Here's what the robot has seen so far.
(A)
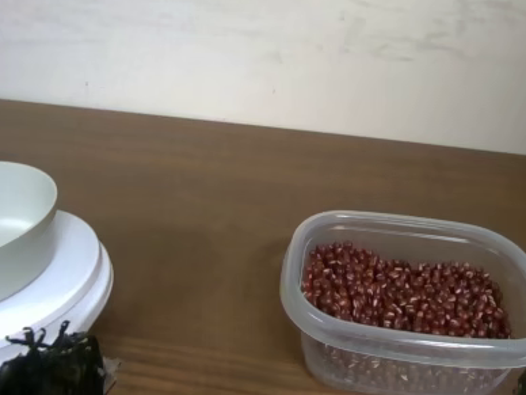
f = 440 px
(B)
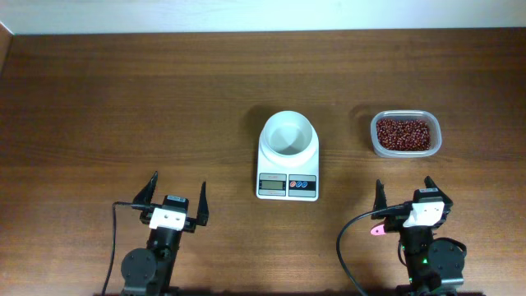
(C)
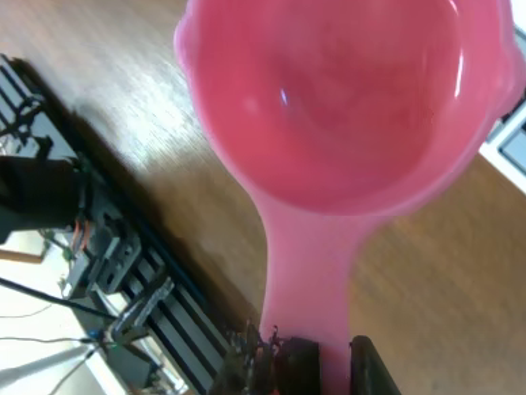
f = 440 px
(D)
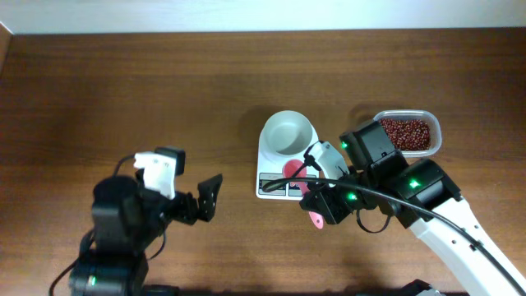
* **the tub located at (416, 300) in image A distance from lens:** 278mm
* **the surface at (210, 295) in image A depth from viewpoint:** 348mm
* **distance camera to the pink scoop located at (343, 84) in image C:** 115mm
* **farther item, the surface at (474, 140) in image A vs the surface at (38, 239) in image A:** the surface at (474, 140) in image A
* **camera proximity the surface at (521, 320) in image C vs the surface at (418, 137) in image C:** the surface at (418, 137) in image C
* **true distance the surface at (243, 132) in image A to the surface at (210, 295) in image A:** 314mm
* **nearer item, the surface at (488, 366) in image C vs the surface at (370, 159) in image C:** the surface at (370, 159) in image C
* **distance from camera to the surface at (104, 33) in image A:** 603mm
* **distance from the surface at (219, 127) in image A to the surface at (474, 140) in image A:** 359mm
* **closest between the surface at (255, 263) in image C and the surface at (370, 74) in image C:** the surface at (370, 74) in image C
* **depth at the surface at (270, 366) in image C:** 79mm
